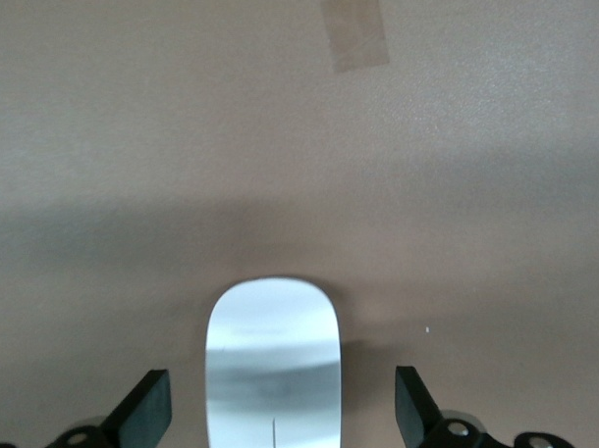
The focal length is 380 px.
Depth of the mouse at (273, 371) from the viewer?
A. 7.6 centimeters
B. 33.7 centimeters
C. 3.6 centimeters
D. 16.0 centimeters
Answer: D
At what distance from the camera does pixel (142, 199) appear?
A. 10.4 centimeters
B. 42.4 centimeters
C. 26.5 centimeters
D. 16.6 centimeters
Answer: D
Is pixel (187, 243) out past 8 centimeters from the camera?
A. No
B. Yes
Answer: B
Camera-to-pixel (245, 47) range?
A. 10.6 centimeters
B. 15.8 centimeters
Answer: B
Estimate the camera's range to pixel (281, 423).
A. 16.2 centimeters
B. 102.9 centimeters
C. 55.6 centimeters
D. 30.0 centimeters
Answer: A
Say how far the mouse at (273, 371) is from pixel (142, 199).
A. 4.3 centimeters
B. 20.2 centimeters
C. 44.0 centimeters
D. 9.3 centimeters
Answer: D
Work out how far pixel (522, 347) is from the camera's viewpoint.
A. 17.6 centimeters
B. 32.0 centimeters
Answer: A
